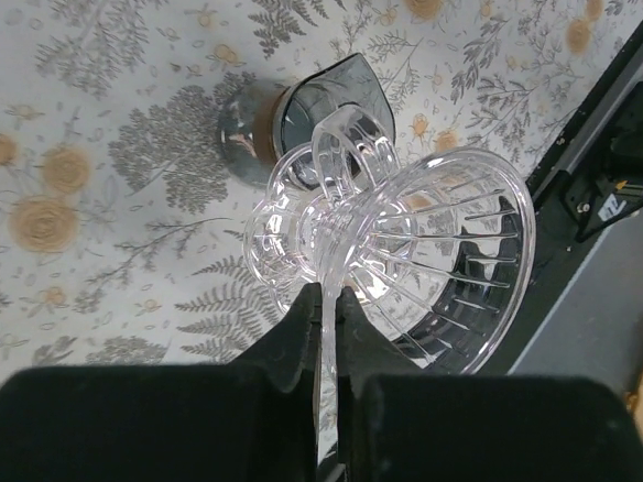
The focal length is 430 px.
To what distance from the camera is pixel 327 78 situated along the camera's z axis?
22.7 centimetres

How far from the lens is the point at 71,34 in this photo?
0.935 feet

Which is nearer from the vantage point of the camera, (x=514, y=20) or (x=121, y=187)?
(x=121, y=187)

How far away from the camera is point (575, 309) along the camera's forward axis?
22.51 inches

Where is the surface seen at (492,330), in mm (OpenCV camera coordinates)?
(74, 39, 183)

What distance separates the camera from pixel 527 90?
461 mm

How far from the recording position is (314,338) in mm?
95

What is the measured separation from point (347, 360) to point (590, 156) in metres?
0.559

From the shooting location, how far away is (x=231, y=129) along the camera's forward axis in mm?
340

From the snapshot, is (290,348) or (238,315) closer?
(290,348)

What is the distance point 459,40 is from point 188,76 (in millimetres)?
262

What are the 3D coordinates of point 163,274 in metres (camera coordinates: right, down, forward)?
(-0.124, 0.026, 0.341)

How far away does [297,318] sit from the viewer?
107 millimetres

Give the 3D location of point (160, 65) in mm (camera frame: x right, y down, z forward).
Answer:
(-116, -127, 310)

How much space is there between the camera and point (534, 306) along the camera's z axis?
531 mm

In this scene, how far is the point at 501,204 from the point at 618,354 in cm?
63.2

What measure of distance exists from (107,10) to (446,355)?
30.6cm

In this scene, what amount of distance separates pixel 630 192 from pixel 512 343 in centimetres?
25.7

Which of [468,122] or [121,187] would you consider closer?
[121,187]

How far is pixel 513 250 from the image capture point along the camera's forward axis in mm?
179

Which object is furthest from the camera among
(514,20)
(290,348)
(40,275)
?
(514,20)

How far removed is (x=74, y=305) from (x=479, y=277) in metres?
0.285

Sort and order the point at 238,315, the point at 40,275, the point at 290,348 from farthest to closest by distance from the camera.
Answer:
the point at 238,315 → the point at 40,275 → the point at 290,348
